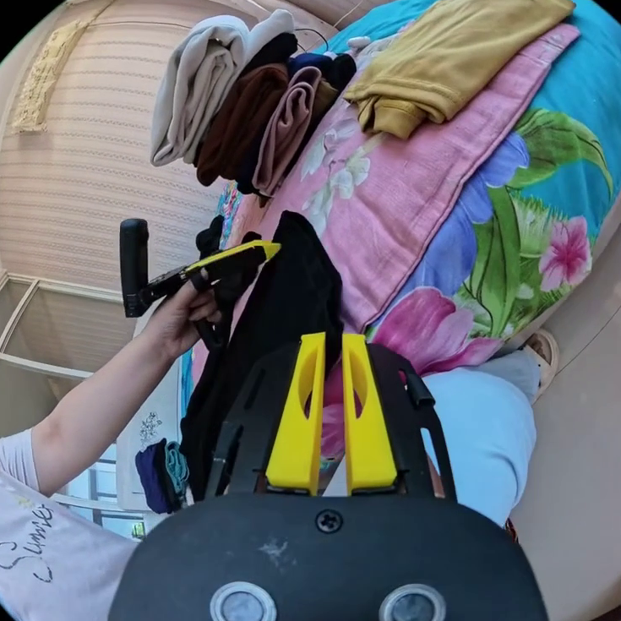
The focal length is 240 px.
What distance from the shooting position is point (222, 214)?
139.0cm

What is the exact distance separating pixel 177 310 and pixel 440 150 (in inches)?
11.89

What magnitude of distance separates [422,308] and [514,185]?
0.116m

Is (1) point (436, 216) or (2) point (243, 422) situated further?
(1) point (436, 216)

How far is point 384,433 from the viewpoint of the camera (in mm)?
65

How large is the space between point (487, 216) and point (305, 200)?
26.4 centimetres

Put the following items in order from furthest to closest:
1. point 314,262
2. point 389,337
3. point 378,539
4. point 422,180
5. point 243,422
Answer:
point 314,262 → point 389,337 → point 422,180 → point 243,422 → point 378,539

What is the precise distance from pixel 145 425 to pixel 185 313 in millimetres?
1661

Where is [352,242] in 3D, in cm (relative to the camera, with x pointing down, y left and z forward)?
(-6.5, -3.9, 22.1)

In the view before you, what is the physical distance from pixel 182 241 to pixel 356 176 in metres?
2.239

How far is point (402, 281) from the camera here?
17.9cm

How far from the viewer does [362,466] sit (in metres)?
0.056

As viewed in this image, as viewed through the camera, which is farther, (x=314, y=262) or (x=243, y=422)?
(x=314, y=262)

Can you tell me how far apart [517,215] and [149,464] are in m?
1.394

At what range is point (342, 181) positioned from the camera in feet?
0.828

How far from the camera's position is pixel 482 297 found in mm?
156

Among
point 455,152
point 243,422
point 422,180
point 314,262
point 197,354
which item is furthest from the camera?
point 197,354

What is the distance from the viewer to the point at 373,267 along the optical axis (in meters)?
0.199

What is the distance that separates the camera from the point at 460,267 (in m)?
0.150

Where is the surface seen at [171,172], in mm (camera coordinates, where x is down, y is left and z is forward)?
(-1126, 1127, 1592)

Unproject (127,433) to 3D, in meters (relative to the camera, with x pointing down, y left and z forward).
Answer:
(0.787, 1.286, 1.222)

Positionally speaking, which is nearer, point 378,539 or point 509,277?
point 378,539

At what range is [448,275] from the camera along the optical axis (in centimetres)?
15.6
